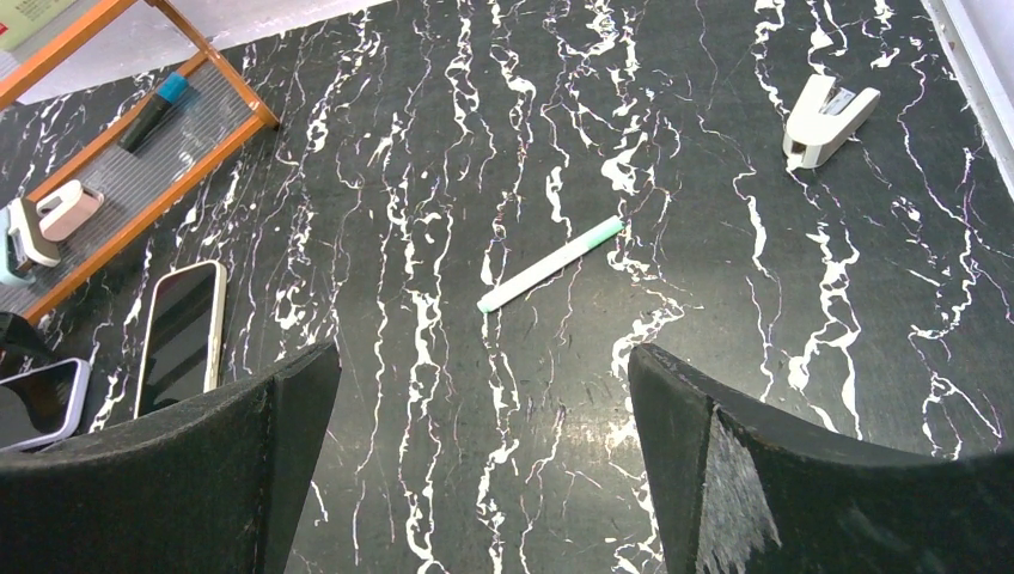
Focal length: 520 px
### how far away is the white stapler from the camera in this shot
Around 348 mm.

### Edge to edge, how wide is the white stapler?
I'd say 42 mm.

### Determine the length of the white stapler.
Around 62 mm long.

